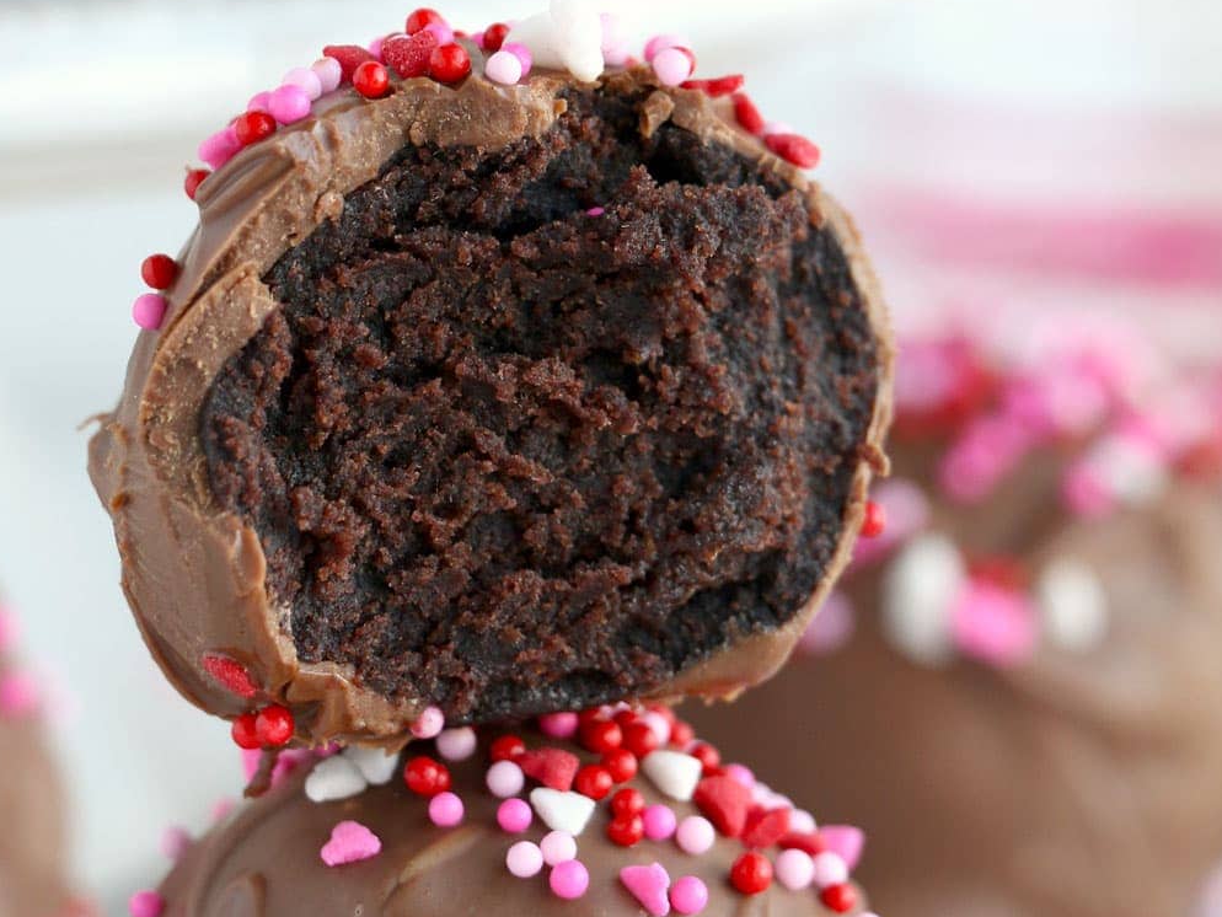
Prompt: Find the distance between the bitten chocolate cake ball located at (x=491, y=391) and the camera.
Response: 22.8 centimeters.

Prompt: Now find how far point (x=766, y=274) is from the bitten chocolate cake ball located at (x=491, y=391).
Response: 1.6 centimeters.

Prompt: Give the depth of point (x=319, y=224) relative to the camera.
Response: 22.2 centimeters.

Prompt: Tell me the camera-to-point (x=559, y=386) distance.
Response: 22.7 centimeters.

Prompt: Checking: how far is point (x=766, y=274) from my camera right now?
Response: 22.9 centimeters.

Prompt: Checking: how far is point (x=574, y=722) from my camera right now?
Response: 24.1 centimeters.

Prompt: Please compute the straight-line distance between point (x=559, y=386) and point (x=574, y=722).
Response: 2.2 centimeters.

